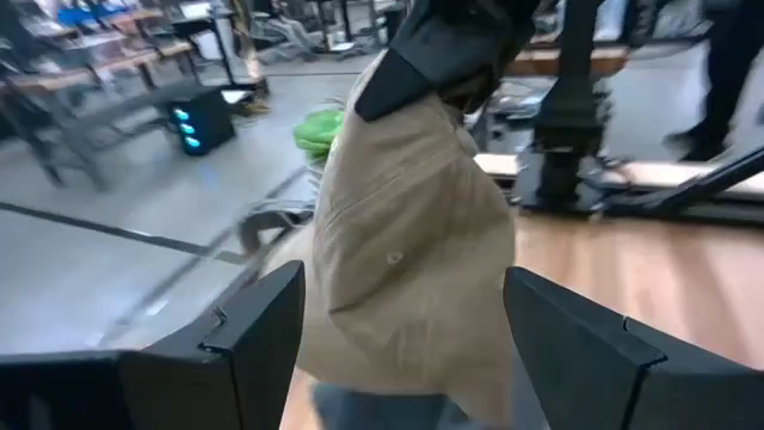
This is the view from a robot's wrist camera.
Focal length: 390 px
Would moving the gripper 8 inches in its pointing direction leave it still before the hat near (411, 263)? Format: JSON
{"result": false}

